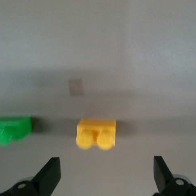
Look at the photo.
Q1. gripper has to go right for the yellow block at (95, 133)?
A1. No.

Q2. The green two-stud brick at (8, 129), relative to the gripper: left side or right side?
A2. Left.

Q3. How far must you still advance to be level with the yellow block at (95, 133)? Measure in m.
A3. 0.097 m.

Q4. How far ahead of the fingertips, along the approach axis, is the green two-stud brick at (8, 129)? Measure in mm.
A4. 77 mm.

